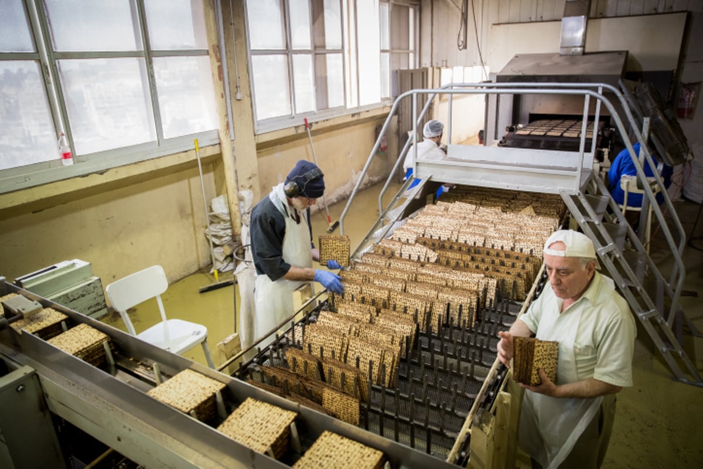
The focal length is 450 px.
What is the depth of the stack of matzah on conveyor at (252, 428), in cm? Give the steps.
Opposite edges: (218, 426), (287, 449)
Real span ~ 23.0 cm
Span in pixels = sqrt((287 - 218)**2 + (449 - 426)**2) = 73 px
Depth = focal length * real span / span in pixels = 450 * 23.0 / 73 = 141.8 cm
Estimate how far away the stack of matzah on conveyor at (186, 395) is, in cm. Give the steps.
Opposite edges: (150, 389), (213, 418)
Real span ~ 23.6 cm
Span in pixels = sqrt((213 - 150)**2 + (418 - 389)**2) = 69 px
Depth = focal length * real span / span in pixels = 450 * 23.6 / 69 = 153.9 cm
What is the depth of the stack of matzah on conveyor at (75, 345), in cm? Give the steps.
Opposite edges: (51, 337), (103, 362)
Real span ~ 23.4 cm
Span in pixels = sqrt((103 - 51)**2 + (362 - 337)**2) = 58 px
Depth = focal length * real span / span in pixels = 450 * 23.4 / 58 = 181.6 cm
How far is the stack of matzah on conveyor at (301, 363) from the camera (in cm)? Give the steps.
Opposite edges: (286, 349), (323, 380)
Real span ~ 22.8 cm
Span in pixels = sqrt((323 - 286)**2 + (380 - 349)**2) = 48 px
Depth = focal length * real span / span in pixels = 450 * 22.8 / 48 = 213.8 cm
